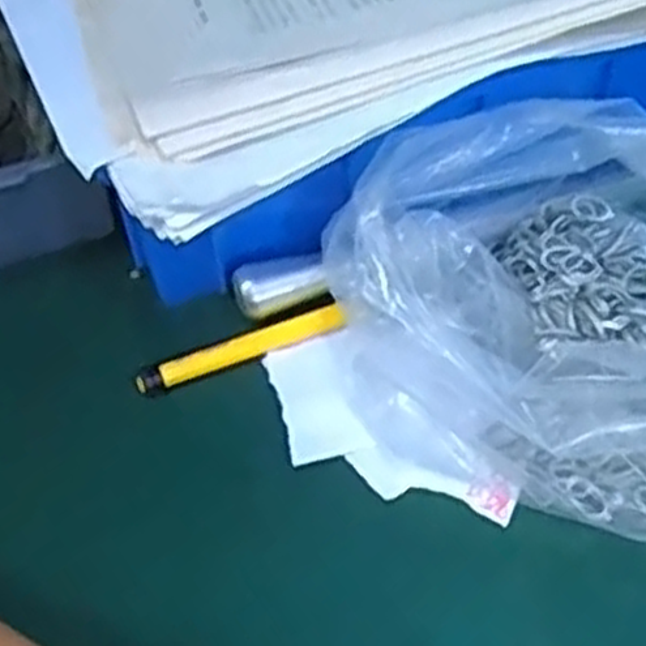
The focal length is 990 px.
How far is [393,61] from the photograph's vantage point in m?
0.32

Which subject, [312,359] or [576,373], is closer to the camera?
[576,373]

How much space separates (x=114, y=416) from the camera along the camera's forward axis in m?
0.37

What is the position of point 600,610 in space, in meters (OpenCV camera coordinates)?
(0.088, 0.091, 0.319)

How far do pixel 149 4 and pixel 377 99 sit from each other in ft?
0.32

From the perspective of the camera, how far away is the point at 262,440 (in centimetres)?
35.5

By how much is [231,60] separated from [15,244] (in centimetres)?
14.3

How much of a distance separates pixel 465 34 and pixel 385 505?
0.16 m

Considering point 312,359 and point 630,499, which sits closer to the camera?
point 630,499

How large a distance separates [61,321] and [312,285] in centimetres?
9.9

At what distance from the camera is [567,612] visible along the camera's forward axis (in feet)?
1.05

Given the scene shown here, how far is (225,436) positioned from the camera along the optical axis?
14.18 inches

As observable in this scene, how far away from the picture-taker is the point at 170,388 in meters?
0.37

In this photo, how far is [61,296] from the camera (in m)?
0.39

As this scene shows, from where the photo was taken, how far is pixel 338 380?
37.0cm

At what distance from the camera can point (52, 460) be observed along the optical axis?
36.5cm

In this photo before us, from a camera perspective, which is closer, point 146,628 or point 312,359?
point 146,628

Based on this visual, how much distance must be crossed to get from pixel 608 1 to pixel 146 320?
20.2 cm

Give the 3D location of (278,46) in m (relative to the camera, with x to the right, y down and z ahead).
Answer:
(-0.015, -0.092, 0.324)

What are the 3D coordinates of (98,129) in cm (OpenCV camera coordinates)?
(-7.2, -6.2, 31.6)

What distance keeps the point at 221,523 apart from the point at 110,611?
48 mm
